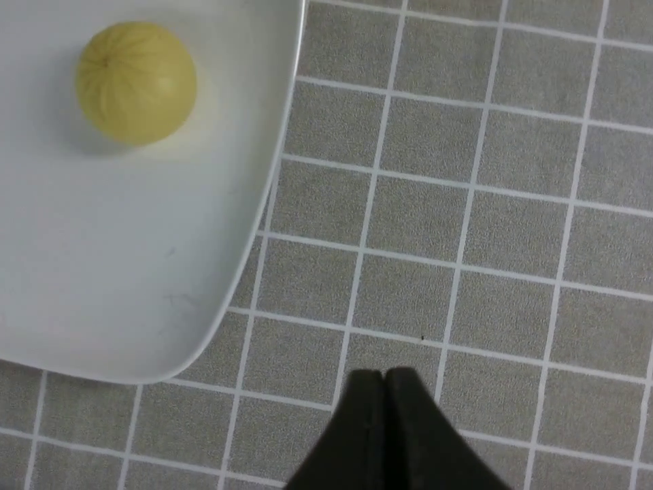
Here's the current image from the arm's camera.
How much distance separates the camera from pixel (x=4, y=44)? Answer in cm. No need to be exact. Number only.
32
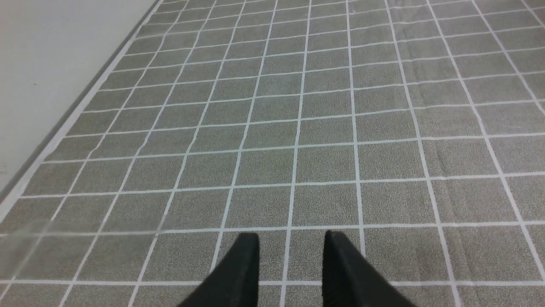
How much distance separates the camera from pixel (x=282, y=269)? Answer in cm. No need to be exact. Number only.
25
